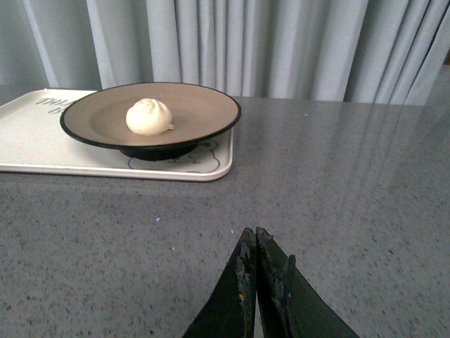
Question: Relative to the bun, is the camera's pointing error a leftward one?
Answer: No.

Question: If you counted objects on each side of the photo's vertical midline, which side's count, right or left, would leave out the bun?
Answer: Right.

